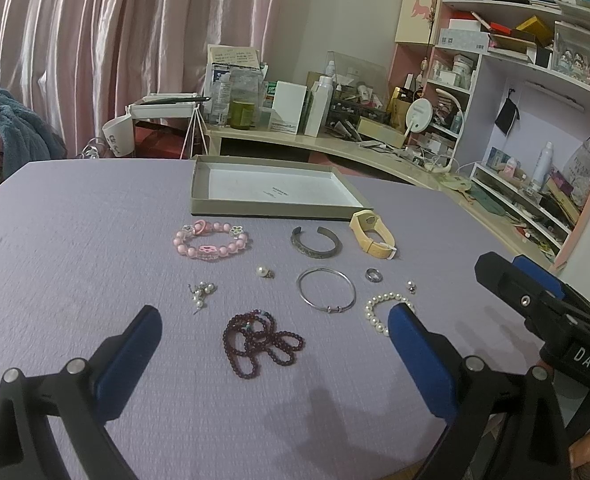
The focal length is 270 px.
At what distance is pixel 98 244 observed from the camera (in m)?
0.276

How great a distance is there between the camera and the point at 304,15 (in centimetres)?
94.3

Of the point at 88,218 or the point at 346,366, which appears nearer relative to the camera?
the point at 346,366

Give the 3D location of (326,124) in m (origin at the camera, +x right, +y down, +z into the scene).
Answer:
(0.146, -0.516, 1.140)

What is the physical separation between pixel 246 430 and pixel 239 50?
110.5 cm

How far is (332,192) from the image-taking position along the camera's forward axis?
0.538 metres

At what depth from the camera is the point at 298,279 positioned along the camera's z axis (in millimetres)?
311

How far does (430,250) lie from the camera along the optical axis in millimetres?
439

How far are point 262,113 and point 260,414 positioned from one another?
93.1 centimetres

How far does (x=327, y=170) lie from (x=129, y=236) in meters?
0.434

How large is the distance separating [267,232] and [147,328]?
0.960ft

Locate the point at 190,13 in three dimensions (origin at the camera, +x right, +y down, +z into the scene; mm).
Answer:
(-420, -952, 783)

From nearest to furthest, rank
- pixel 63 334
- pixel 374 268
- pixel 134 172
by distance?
1. pixel 63 334
2. pixel 374 268
3. pixel 134 172

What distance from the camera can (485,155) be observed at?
0.987 m

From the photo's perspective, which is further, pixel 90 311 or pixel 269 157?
pixel 269 157

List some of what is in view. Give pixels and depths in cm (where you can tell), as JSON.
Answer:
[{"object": "ring", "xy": [372, 274]}, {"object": "silver cuff", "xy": [316, 249], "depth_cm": 37.0}, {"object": "pink bead bracelet", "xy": [211, 241]}, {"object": "yellow watch", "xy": [371, 233]}, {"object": "cluttered cream desk", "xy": [322, 142], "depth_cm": 94.8}, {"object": "empty grey tray", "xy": [278, 210], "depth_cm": 40.2}]

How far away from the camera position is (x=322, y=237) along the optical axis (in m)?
0.397

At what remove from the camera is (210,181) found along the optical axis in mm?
470
